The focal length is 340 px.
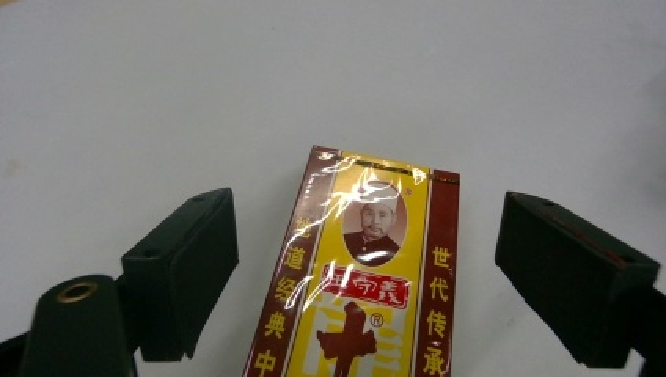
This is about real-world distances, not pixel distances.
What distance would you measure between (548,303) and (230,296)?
0.338 feet

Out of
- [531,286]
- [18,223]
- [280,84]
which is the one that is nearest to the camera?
[531,286]

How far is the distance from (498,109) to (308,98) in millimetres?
99

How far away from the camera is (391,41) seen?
20.0 cm

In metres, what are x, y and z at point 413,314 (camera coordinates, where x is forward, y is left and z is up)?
(0.105, -0.025, -0.039)

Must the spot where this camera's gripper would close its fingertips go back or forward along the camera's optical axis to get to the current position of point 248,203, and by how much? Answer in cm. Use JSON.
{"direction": "forward", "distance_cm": 3.3}

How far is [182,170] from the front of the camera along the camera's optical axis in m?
0.153

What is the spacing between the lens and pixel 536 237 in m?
0.080

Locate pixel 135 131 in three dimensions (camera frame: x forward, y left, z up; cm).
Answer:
(16.3, 9.5, 2.8)

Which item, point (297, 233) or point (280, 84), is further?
point (280, 84)

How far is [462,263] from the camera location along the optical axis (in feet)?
0.453

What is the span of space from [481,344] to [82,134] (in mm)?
196

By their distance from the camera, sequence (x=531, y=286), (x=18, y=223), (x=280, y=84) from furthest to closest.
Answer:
(x=280, y=84)
(x=18, y=223)
(x=531, y=286)

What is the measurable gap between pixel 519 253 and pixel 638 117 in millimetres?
156

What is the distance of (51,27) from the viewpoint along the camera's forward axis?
7.69 inches

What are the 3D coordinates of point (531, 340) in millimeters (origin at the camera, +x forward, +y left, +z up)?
(125, -73, -56)

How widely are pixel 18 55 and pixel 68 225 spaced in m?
0.116

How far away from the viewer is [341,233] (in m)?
0.116

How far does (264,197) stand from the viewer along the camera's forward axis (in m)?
0.149

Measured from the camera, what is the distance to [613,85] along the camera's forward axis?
189mm

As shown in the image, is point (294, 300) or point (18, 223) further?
point (18, 223)

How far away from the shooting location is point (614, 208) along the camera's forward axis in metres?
0.152

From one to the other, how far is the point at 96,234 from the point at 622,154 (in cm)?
24.3

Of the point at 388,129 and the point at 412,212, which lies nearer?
the point at 412,212

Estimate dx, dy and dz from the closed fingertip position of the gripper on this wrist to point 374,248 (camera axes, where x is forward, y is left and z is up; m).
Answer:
(0.001, -0.004, -0.013)

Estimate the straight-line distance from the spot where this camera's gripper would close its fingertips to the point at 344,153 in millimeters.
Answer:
28

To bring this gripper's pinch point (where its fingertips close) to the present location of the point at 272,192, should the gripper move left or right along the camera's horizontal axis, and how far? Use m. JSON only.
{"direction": "left", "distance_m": 0.036}
